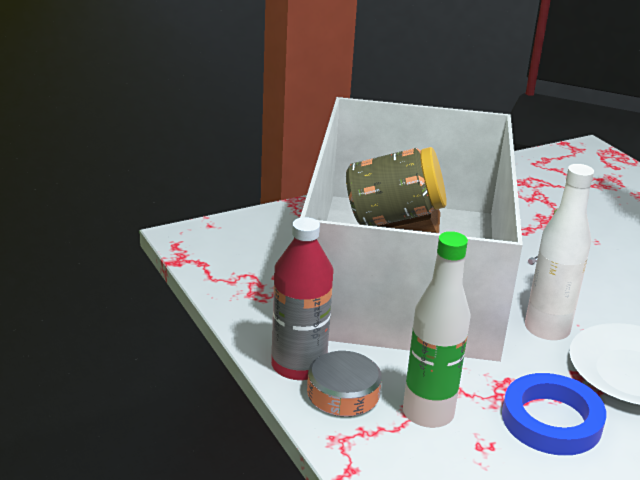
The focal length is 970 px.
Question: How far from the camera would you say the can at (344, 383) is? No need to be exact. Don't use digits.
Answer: Forty-three inches

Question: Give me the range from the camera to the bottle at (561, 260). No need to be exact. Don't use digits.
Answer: Forty-seven inches

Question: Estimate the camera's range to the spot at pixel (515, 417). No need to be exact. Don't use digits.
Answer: Forty-three inches

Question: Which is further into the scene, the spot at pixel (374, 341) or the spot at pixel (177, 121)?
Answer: The spot at pixel (177, 121)

